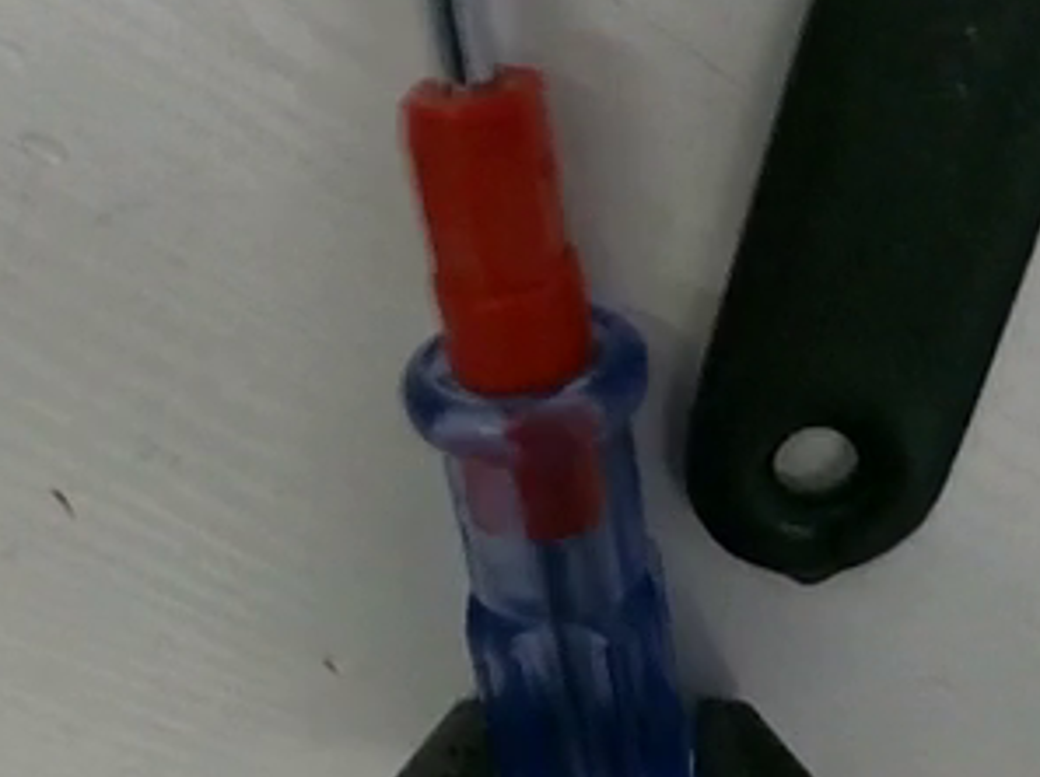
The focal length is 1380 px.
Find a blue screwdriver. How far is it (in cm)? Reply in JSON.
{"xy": [527, 390], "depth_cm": 11.3}
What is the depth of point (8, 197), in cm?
11.6
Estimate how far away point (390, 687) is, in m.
0.15
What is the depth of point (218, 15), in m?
0.11
